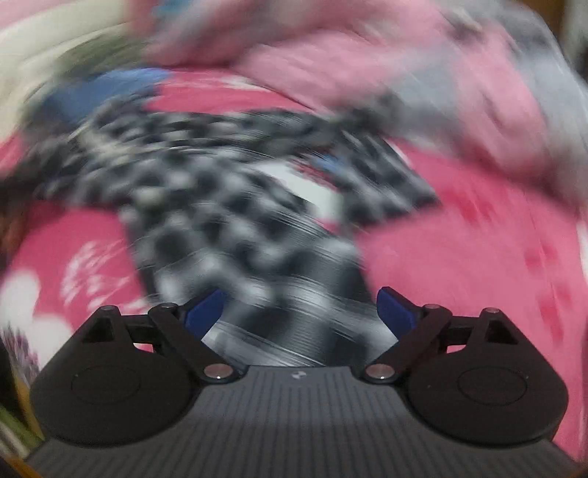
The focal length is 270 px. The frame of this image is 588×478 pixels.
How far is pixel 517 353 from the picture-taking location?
54 millimetres

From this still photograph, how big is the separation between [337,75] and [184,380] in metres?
0.563

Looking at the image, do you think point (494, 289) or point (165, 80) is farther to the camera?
point (165, 80)

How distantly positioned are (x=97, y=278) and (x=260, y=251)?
16.9 centimetres

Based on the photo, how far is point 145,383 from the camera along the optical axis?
49 millimetres

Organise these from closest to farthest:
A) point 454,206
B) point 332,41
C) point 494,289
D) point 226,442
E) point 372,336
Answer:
point 226,442
point 372,336
point 494,289
point 454,206
point 332,41

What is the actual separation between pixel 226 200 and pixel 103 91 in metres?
0.592

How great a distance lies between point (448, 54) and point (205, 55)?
27.33 inches

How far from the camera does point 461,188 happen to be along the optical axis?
0.370 meters

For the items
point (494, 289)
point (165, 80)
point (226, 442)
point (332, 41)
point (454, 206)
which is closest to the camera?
point (226, 442)

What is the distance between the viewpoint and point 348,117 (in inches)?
18.56

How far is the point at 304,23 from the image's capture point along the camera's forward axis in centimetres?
59.2

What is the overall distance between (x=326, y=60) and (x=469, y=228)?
1.524ft

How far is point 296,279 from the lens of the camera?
0.235 meters

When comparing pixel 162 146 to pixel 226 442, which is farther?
pixel 162 146

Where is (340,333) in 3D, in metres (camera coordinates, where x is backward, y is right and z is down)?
(-0.201, 0.032, 0.078)

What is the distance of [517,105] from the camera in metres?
0.331

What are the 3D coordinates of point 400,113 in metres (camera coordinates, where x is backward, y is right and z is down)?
(-0.425, 0.177, -0.209)

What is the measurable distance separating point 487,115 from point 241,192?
1.398ft

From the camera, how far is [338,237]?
0.276 m

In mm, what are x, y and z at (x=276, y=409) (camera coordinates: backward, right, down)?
(-48, -5, 36)

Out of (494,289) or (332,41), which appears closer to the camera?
(494,289)

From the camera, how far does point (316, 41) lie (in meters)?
0.587
